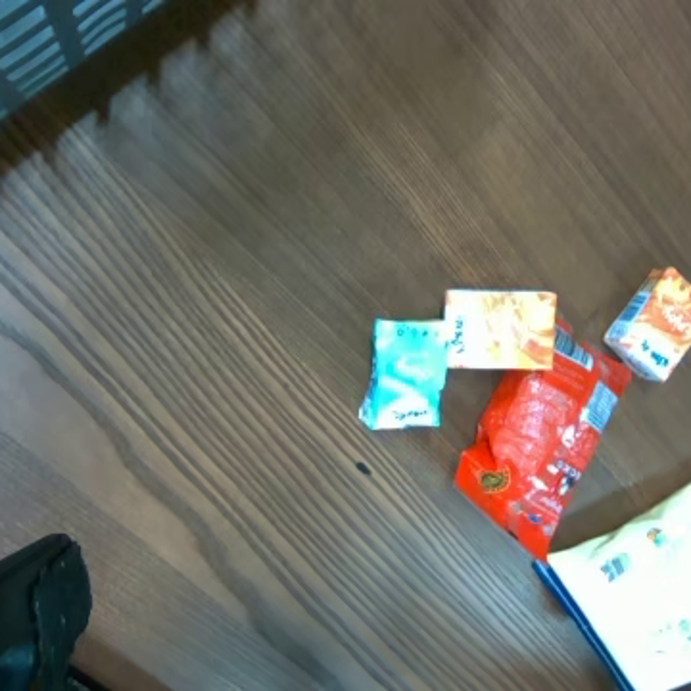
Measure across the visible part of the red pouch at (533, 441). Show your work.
Actual size ≈ 13.8 cm
Endpoints: (496, 521), (580, 344)
Size in the image = √((580 − 496)² + (521 − 344)²) = 196 px
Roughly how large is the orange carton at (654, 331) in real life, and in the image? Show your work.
Actual size ≈ 7.6 cm
Endpoints: (629, 364), (690, 285)
Size in the image = √((690 − 629)² + (364 − 285)²) = 100 px
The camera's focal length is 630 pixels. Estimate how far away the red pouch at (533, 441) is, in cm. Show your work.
Distance = focal length × actual size ÷ size in the image = 630 × 13.8 ÷ 196 = 44.4 cm
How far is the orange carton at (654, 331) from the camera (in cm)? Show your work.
Distance = focal length × actual size ÷ size in the image = 630 × 7.6 ÷ 100 = 47.9 cm
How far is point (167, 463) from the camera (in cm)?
39.0
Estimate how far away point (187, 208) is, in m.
0.375
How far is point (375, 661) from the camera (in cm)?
45.4
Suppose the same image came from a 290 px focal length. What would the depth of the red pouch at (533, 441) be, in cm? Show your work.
Distance = focal length × actual size ÷ size in the image = 290 × 13.8 ÷ 196 = 20.4 cm
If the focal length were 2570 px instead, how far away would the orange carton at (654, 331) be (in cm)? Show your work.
Distance = focal length × actual size ÷ size in the image = 2570 × 7.6 ÷ 100 = 195.3 cm
